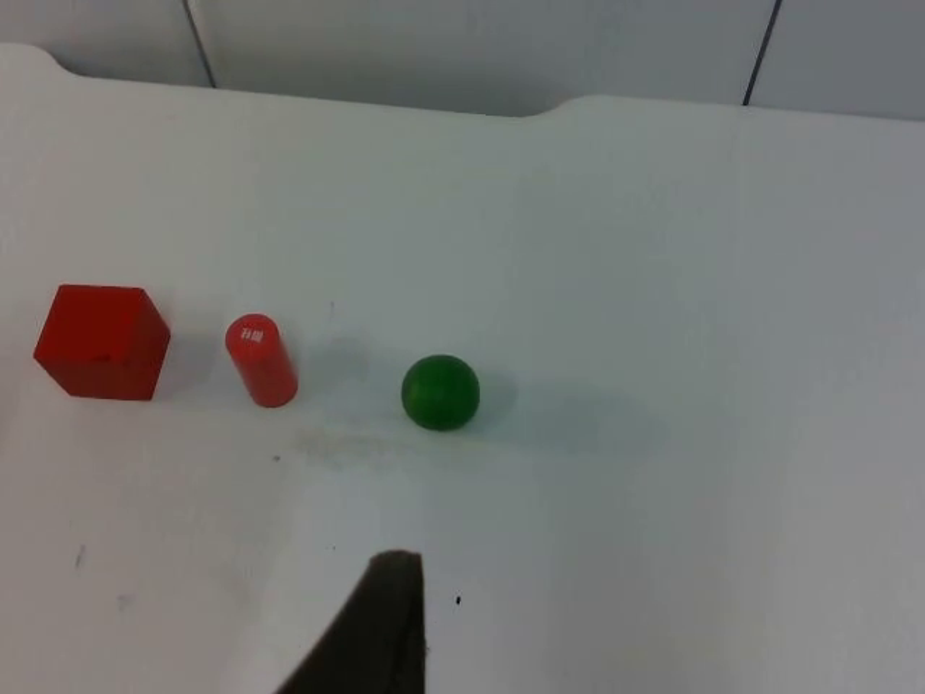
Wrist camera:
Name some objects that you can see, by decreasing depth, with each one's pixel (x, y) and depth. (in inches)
1. red cube: [94, 341]; 19.1 in
2. green ball: [440, 392]; 19.0 in
3. red cylinder: [253, 343]; 18.6 in

